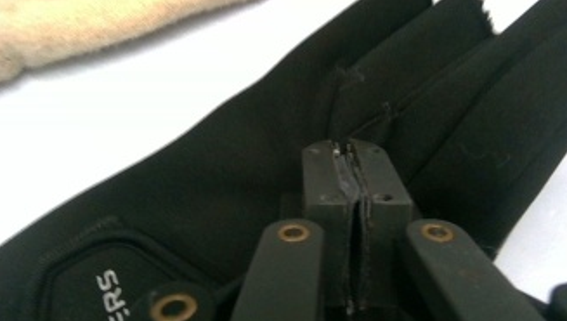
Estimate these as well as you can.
Q: Give the 3D distance separating the spot at x=254, y=172 and the black glove at x=228, y=169. In m, please.
A: 0.007m
Q: What's the depth of the spot at x=273, y=250 in this frame, in m?
A: 0.065m
Q: Let me know the depth of the black glove at x=228, y=169. In m, please.
A: 0.107m
Q: Determine the distance from the spot at x=169, y=134 to the spot at x=273, y=250. In m, please.
A: 0.085m
Q: Need to know the nearer one: the spot at x=451, y=151 or the spot at x=169, y=134.
A: The spot at x=451, y=151
